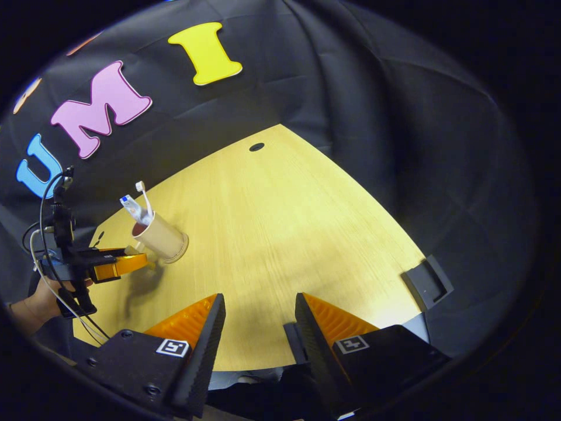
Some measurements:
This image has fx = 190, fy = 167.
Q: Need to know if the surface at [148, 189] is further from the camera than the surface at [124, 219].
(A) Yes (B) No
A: A
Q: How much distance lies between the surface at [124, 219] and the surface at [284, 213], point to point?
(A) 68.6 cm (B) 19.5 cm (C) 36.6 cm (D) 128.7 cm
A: A
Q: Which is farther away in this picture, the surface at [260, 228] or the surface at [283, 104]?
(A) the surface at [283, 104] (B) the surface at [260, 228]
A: A
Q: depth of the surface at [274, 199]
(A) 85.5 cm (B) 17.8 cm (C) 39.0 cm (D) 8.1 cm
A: C
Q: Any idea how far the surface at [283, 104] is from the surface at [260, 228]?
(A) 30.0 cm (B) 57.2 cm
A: B
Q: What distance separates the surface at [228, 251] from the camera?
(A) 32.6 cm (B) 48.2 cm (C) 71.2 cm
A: A
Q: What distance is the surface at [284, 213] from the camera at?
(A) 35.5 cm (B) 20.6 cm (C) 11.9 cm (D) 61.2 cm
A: A
